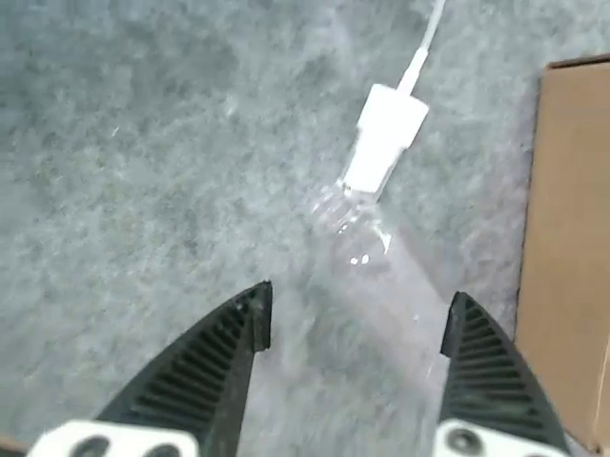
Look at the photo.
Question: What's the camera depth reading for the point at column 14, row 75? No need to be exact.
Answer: 0.15 m

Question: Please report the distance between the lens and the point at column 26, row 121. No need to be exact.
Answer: 0.16 m

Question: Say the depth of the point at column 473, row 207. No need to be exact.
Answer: 0.20 m

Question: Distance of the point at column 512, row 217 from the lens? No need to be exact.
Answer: 0.21 m

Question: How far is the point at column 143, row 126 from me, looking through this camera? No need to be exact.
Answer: 0.16 m

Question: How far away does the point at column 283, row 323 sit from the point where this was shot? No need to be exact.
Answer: 0.20 m

